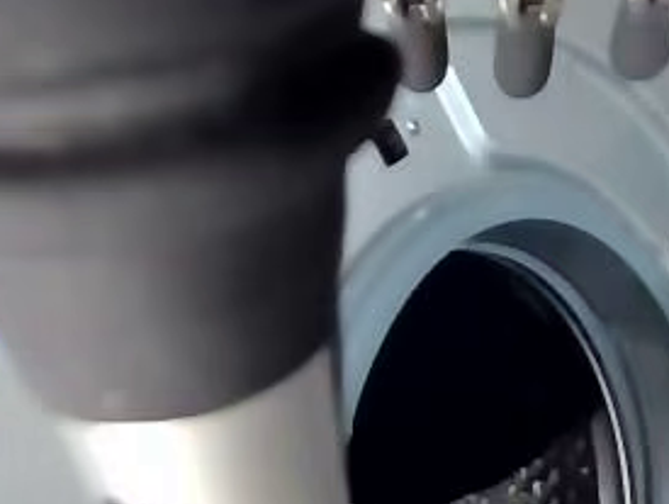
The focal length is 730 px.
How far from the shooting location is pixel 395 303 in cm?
29.9

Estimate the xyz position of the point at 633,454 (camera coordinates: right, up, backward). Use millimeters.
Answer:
(190, -130, -452)

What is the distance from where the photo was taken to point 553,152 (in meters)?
0.39

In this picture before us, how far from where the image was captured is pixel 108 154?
56 millimetres

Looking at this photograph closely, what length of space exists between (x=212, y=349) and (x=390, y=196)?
0.794 feet

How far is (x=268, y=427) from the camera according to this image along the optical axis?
0.07m

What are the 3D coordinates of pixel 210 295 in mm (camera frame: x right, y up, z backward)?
(-10, -3, -63)

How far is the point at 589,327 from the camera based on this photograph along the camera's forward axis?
428mm

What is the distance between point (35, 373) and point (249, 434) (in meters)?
0.02

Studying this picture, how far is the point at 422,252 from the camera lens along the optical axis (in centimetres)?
30.7

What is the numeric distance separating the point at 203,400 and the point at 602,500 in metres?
0.45

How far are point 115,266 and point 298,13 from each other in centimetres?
2.4

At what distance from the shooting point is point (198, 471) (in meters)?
0.07

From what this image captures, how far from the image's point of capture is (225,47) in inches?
2.13

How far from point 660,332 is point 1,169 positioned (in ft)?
1.46

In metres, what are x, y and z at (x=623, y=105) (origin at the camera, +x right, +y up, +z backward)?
(0.183, 0.092, -0.436)

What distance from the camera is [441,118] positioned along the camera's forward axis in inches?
13.11
